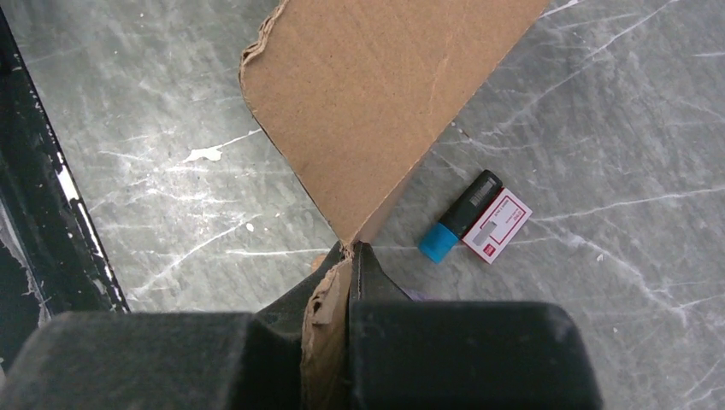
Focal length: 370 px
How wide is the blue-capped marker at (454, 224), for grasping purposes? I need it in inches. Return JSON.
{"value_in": 1.0}
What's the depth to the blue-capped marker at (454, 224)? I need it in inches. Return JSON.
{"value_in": 14.2}
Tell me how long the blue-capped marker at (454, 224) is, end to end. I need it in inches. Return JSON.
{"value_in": 4.1}
